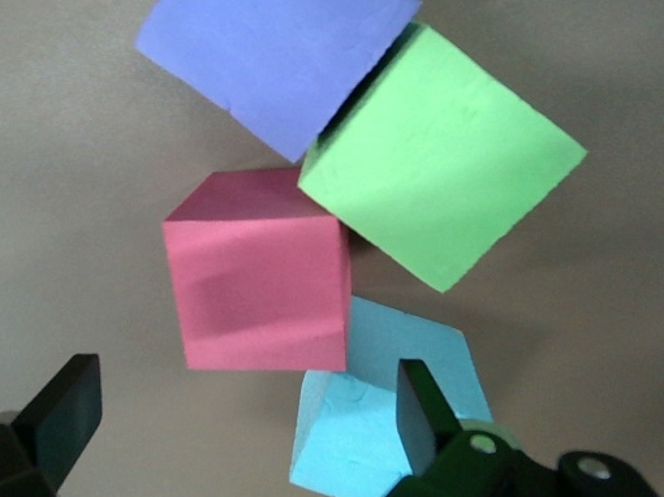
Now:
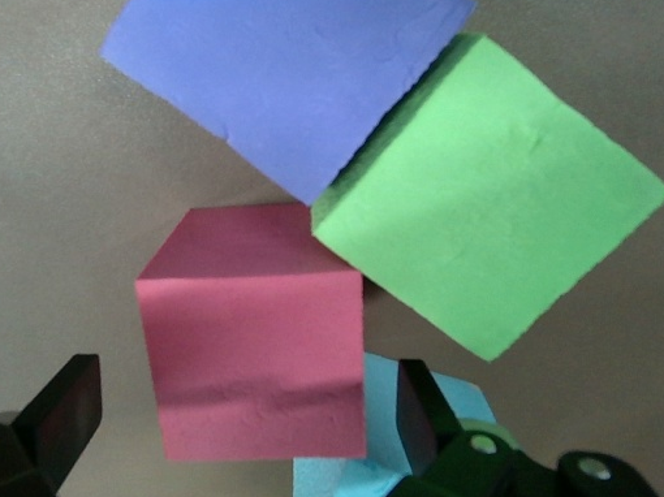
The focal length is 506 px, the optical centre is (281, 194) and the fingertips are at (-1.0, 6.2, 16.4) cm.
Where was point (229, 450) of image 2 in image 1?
[237, 362]
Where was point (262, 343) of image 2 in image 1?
[261, 274]
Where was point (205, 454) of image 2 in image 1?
[218, 364]
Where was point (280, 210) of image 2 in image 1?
[282, 173]
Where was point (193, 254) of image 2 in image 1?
[209, 204]
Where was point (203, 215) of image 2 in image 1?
[222, 177]
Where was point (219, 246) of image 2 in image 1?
[230, 199]
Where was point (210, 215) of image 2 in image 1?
[227, 177]
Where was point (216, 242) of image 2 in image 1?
[229, 196]
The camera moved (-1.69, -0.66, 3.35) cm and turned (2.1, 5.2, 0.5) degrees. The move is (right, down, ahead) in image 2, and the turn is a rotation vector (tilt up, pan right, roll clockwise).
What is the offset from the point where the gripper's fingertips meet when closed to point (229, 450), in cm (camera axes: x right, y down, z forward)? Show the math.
Match in image 1: (237, 362)
Lens distortion: small
With the camera's turn undone = (237, 362) rotated by (-2.1, -5.2, -0.5) degrees = (191, 386)
Disparity in y = 386 - 450 = -64 px
Pixels from centre = 386 - 194 = 192 px
Depth = (focal length * move down - pixels from centre * move ahead) / disparity = (506 * (-0.66) - 192 * 3.35) / (-64) = (-333.96 - 643.2) / (-64) = -977.16 / (-64) = 15.3 cm
Right of the camera = (x - centre x) * depth / focal length = (229 - 281) * 15.3 / 506 = -1.6 cm
Down from the camera = (y - centre y) * depth / focal length = (450 - 194) * 15.3 / 506 = 7.7 cm
Offset = (right, down, depth) - fingertips = (-1.6, 7.7, 15.3) - (-1.0, 6.2, 16.4) = (-0.6, 1.5, -1.1) cm
Between the fingers? maybe
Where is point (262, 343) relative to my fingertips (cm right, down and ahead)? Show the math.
Match in image 1: (261, 274)
Lens distortion: small
With the camera's turn undone = (261, 274) rotated by (-2.1, -5.2, -0.5) degrees = (215, 294)
Disparity in y = 294 - 343 = -49 px
Pixels from centre = 294 - 194 = 100 px
Depth = (focal length * move down - pixels from centre * move ahead) / disparity = (506 * (-0.66) - 100 * 3.35) / (-49) = (-333.96 - 335) / (-49) = -668.96 / (-49) = 13.7 cm
Right of the camera = (x - centre x) * depth / focal length = (262 - 281) * 13.7 / 506 = -0.5 cm
Down from the camera = (y - centre y) * depth / focal length = (343 - 194) * 13.7 / 506 = 4.0 cm
Offset = (right, down, depth) - fingertips = (-0.5, 4.0, 13.7) - (-1.0, 6.2, 16.4) = (0.5, -2.2, -2.7) cm
Between the fingers? no
